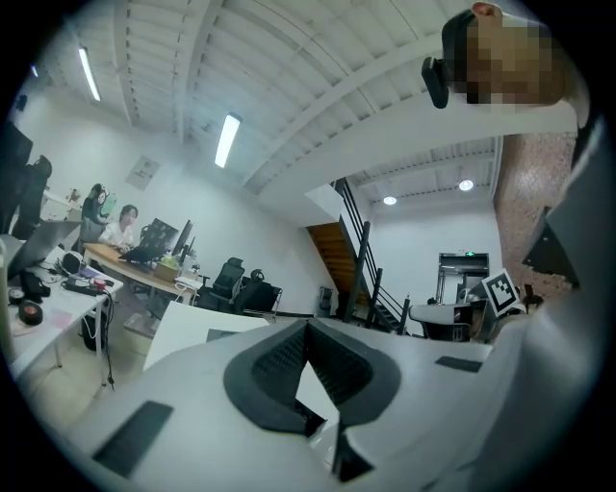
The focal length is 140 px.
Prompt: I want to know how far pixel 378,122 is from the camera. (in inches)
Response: Its depth is about 55.6 inches.

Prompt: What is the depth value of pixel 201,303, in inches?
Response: Depth: 66.7 inches.

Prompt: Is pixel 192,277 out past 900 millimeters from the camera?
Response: yes

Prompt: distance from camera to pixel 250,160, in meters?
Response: Roughly 2.910 meters.

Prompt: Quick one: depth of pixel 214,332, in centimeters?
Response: Its depth is about 46.7 centimeters.

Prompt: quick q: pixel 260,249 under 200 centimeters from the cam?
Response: no

